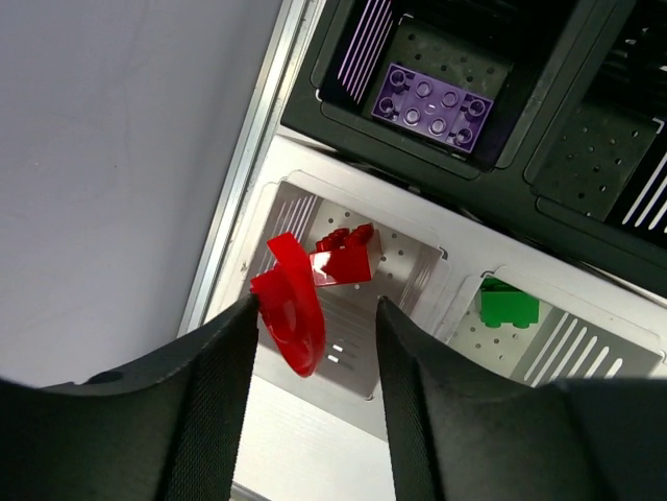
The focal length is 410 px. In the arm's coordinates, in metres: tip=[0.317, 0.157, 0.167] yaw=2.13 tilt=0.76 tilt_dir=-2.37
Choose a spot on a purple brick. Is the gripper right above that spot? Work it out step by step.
Purple brick: pixel (445, 114)
Spot straight below the gripper: (315, 301)
Error right in the picture: about 0.049 m
Error up in the picture: about 0.086 m
Picture right, in the arm's axes = (cos(yaw), sin(yaw)) = (cos(2.13), sin(2.13)) = (-0.531, 0.848)
Picture up, in the arm's axes = (-sin(yaw), cos(yaw)) = (-0.848, -0.531)
Move = error right * picture right + error up * picture up = 0.049 * (-0.531, 0.848) + 0.086 * (-0.848, -0.531) = (-0.099, -0.004) m
New position = tip + move = (0.317, 0.157) + (-0.099, -0.004) = (0.218, 0.153) m
Length of the move = sqrt((-0.099)^2 + (-0.004)^2) = 0.099 m
Lined up (within 0.02 m)? 0.099 >= 0.02, so no
